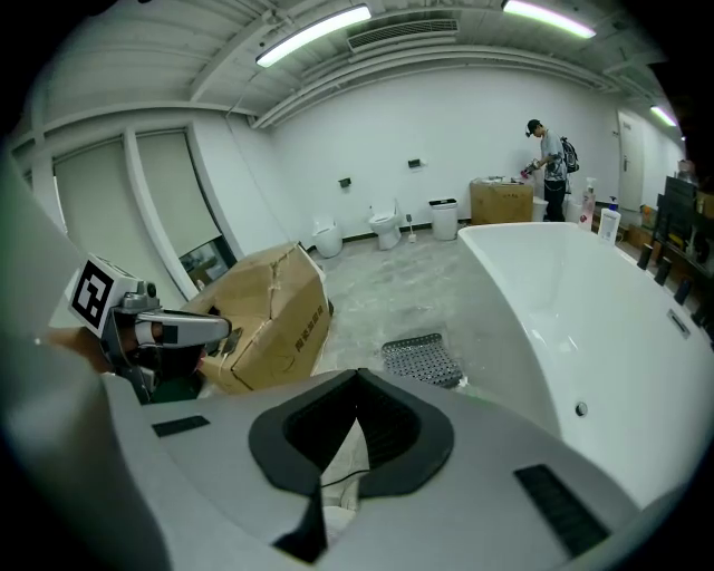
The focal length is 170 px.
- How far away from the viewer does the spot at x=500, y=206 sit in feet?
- 4.9 ft
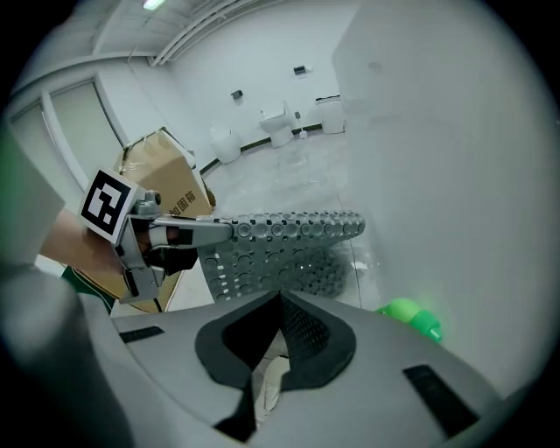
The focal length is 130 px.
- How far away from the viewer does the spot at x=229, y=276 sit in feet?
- 0.7 ft
